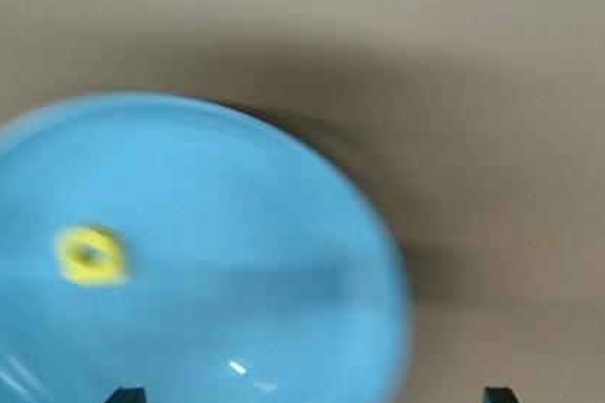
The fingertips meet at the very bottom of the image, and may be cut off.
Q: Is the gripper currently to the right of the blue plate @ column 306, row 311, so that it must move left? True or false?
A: true
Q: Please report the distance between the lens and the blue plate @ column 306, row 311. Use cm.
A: 25.8 cm
